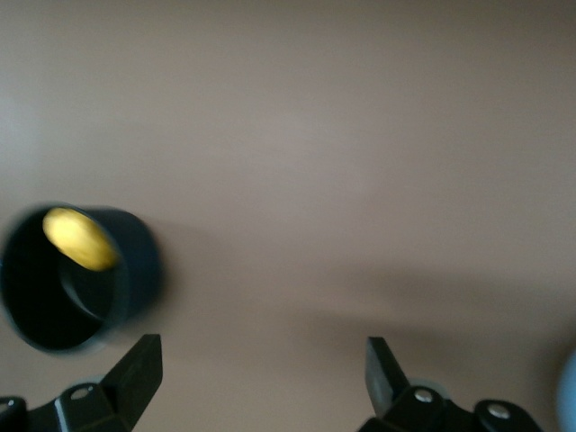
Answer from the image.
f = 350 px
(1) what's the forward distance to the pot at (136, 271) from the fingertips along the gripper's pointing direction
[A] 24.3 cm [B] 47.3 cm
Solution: [A] 24.3 cm
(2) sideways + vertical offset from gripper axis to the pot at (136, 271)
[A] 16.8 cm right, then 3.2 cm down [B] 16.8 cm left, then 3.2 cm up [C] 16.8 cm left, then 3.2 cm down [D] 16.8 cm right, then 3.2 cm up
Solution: [C] 16.8 cm left, then 3.2 cm down
